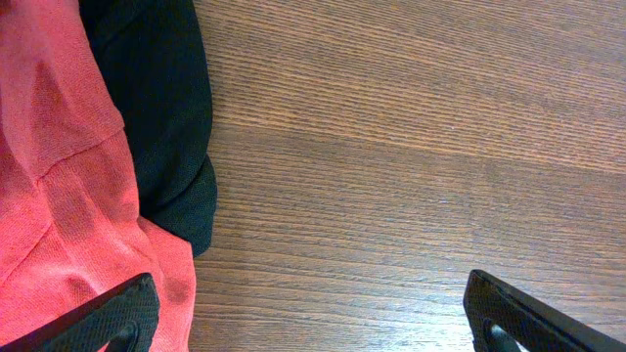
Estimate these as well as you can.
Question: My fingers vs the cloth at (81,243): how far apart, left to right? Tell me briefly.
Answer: It's 85 mm to the left.

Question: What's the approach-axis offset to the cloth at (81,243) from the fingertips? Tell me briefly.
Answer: It's 23 mm.

